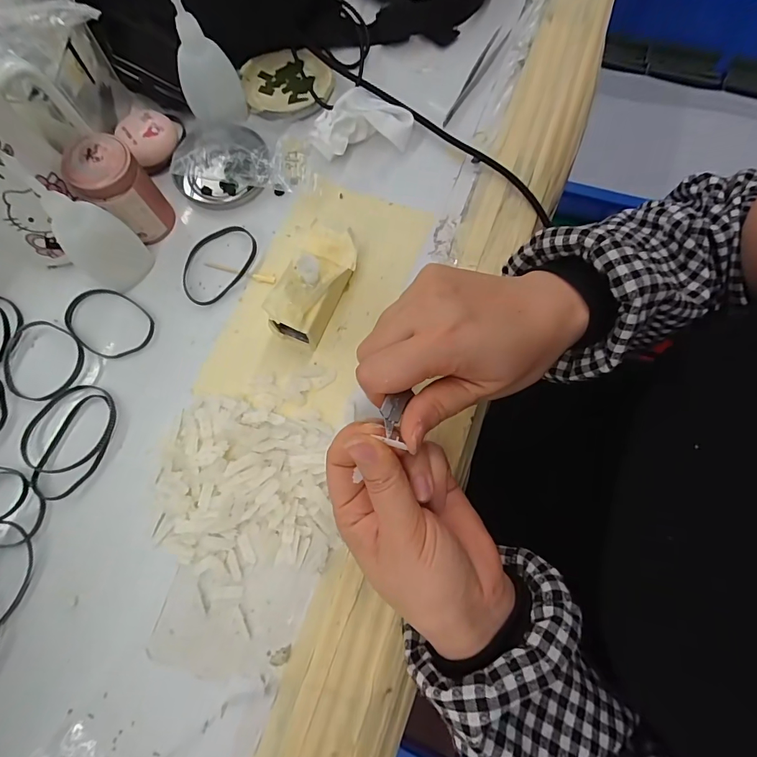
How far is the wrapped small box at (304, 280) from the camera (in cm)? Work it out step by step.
Opposite edges: (336, 231), (284, 337)
Physical size across the line of sight ~ 8.5 cm
Size in pixels = sqrt((336 - 284)**2 + (337 - 231)**2) = 118 px
Focal length ~ 410 px
Depth = focal length * physical size / size in pixels = 410 * 8.5 / 118 = 29.5 cm
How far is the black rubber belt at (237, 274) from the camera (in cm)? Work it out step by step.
Opposite edges: (184, 294), (249, 232)
Physical size across the line of sight ~ 7.0 cm
Size in pixels = sqrt((249 - 184)**2 + (294 - 232)**2) = 90 px
Depth = focal length * physical size / size in pixels = 410 * 7.0 / 90 = 31.9 cm
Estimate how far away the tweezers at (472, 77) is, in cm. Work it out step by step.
Opposite edges: (507, 30), (445, 126)
Physical size across the line of sight ~ 10.2 cm
Size in pixels = sqrt((507 - 445)**2 + (126 - 30)**2) = 114 px
Depth = focal length * physical size / size in pixels = 410 * 10.2 / 114 = 36.7 cm
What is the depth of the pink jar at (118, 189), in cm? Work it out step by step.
Opposite edges: (78, 140), (155, 244)
Physical size across the line of sight ~ 9.5 cm
Size in pixels = sqrt((155 - 78)**2 + (244 - 140)**2) = 129 px
Depth = focal length * physical size / size in pixels = 410 * 9.5 / 129 = 30.2 cm
